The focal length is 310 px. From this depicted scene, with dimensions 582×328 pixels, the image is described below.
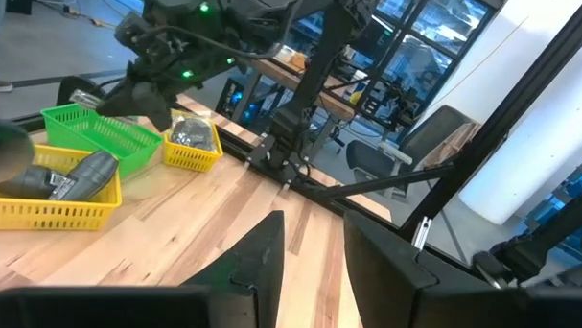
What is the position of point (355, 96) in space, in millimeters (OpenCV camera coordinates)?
(413, -435, 2014)

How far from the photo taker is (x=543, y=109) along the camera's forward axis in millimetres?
3404

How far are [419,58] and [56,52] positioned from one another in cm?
404.5

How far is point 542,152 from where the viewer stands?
3.404 metres

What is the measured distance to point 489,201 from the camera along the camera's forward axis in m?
3.733

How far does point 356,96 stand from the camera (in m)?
2.014

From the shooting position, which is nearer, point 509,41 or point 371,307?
point 371,307

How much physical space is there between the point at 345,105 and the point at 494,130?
1344 mm

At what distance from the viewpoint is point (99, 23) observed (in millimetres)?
3492

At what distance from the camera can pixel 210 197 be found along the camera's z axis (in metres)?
0.590

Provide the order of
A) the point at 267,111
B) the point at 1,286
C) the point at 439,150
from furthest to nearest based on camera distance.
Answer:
the point at 267,111 > the point at 439,150 > the point at 1,286

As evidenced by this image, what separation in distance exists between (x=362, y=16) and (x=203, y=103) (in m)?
2.591

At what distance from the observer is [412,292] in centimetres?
6.0

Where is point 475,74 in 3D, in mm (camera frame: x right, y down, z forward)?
(2278, -1109, 3844)

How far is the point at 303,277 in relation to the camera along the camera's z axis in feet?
1.722

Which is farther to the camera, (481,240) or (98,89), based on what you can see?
(481,240)

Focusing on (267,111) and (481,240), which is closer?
(267,111)

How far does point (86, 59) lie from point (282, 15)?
9.757 feet

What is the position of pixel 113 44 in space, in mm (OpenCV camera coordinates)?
(-1877, -1262, 3282)

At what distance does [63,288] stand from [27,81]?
273.7 centimetres

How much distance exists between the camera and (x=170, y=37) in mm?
374

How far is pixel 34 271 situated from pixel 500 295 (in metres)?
0.444

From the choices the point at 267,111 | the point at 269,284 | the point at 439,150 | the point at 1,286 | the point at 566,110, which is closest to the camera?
the point at 269,284
